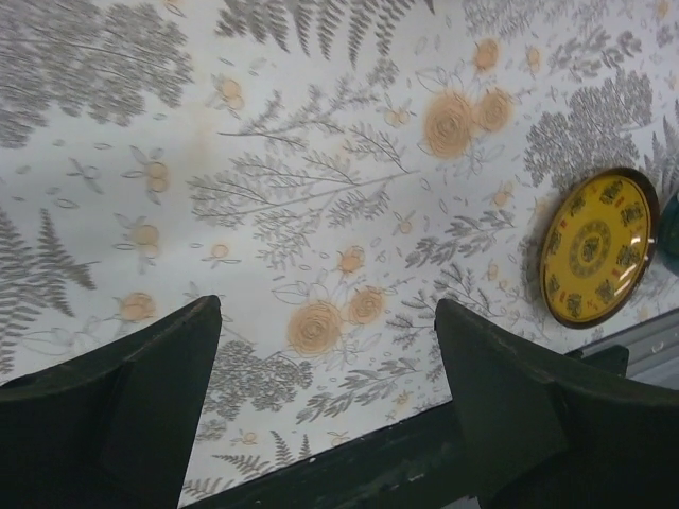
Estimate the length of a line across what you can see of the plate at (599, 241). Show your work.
Real span ≈ 15.0 cm
Opposite edges: (560, 323), (636, 171)
Span in the image = sqrt((636 - 560)^2 + (323 - 171)^2) = 170 px
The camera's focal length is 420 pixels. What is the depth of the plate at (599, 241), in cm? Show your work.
Distance from the camera = focal length * real span / span in the image = 420 * 15.0 / 170 = 37.1 cm
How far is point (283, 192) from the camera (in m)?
0.26
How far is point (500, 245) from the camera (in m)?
0.34
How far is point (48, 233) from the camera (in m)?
0.21
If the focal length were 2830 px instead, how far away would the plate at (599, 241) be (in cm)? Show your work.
Distance from the camera = focal length * real span / span in the image = 2830 * 15.0 / 170 = 249.7 cm
